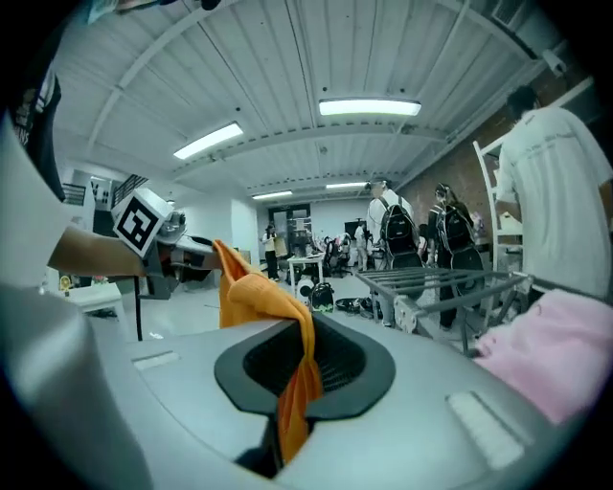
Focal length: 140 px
What's the length of the vector from the surface at (207, 141) to the surface at (319, 144) in cm? Number only. Answer: 193
Measured from the camera, is the surface at (400, 231) farther than the surface at (195, 125)? Answer: no
Find the depth of the surface at (207, 141). (in cm) Number only. Answer: 148
In terms of distance to the camera, which is greater: the surface at (319, 144) or the surface at (396, 300)? Answer: surface at (319, 144)
Judge whether the surface at (361, 308) lies more than 220 centimetres away from the camera. Answer: no
How much distance separates the camera from the surface at (331, 152) in cm? Number only. Answer: 276
how far the surface at (361, 308) from the surface at (396, 300)
(in cm) Number only. Answer: 175
